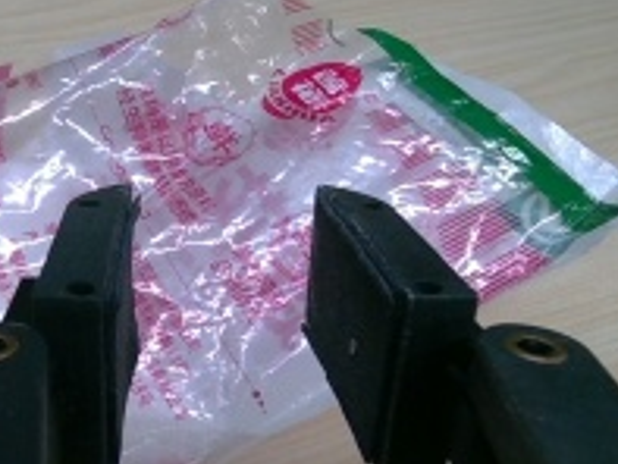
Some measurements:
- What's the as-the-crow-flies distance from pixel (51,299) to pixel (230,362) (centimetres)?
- 7.9 centimetres
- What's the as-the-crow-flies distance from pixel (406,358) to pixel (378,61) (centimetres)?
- 13.5 centimetres
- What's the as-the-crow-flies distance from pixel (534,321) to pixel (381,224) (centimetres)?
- 14.9 centimetres
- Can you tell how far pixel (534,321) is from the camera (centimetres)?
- 23.2 centimetres
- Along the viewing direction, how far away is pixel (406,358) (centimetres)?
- 8.3 centimetres
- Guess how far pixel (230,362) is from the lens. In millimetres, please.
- 149 millimetres
